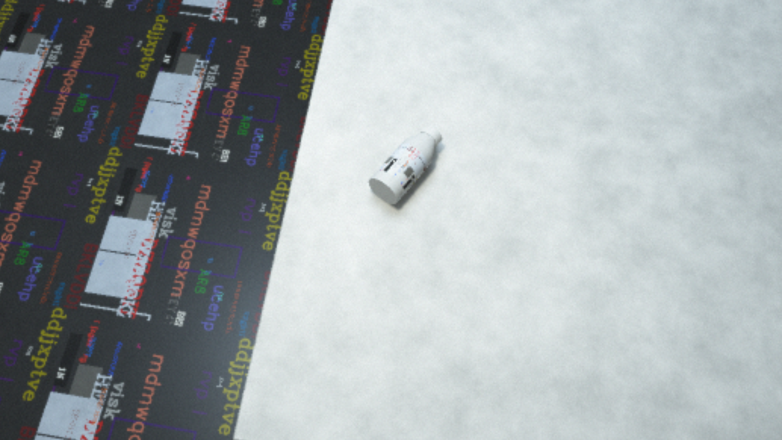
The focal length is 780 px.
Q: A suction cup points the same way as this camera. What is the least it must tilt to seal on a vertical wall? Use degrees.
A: 63
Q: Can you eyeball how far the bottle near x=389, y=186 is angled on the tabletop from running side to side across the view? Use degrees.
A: 53
